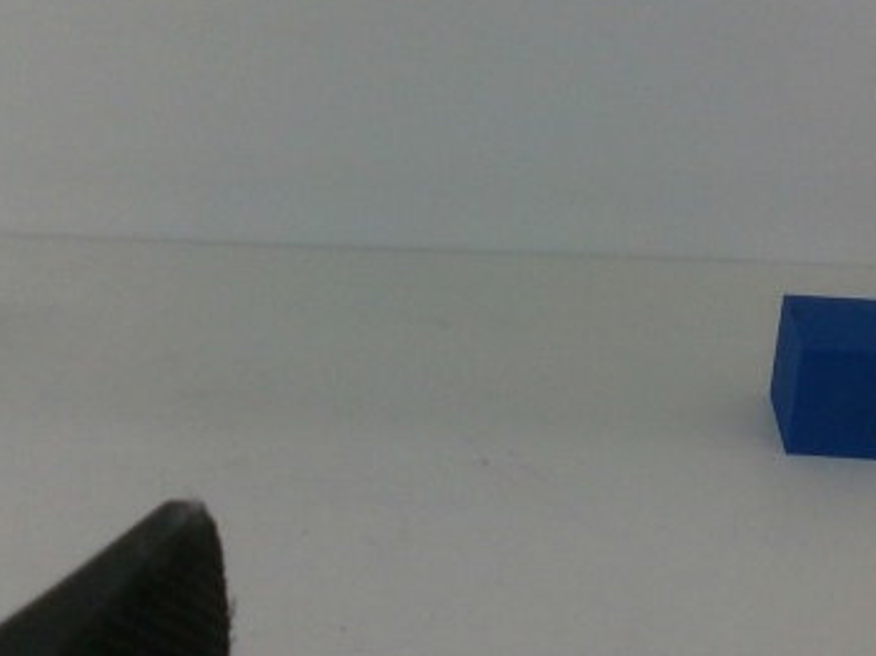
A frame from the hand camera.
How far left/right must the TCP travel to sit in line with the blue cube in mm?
132 right
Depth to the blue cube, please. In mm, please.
463
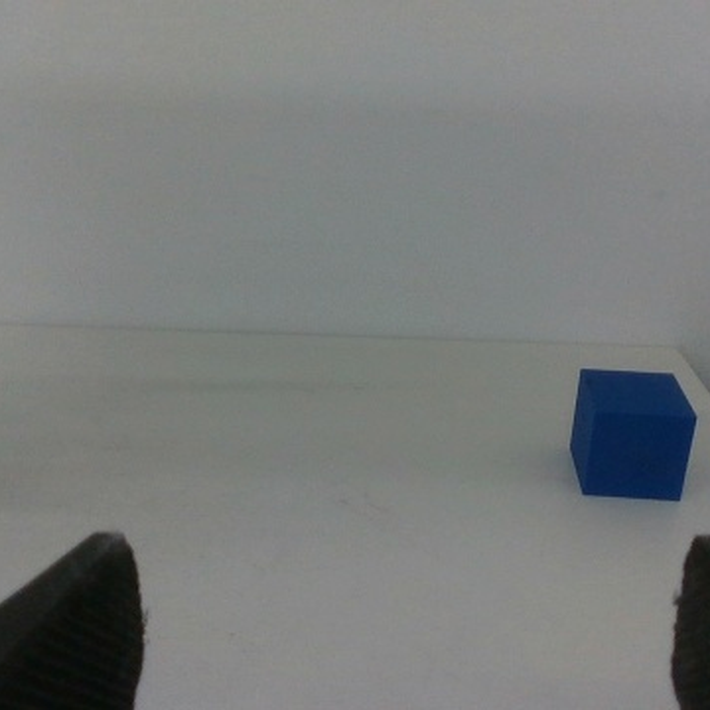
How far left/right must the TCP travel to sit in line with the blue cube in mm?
133 right
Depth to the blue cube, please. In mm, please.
462
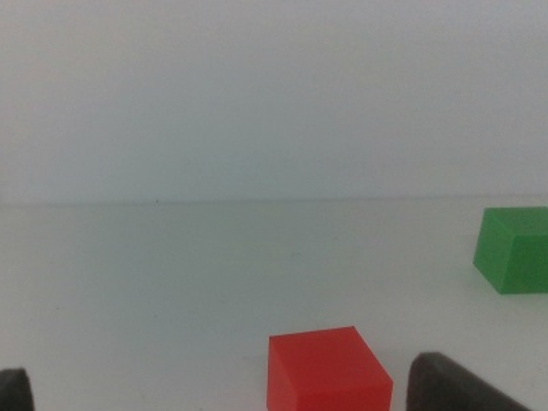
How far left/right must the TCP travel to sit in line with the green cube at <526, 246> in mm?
237 right
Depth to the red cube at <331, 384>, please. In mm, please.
314
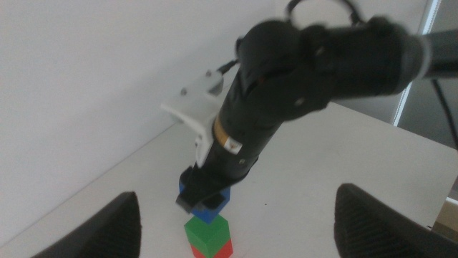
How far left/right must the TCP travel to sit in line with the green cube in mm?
34 left
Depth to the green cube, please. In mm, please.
490
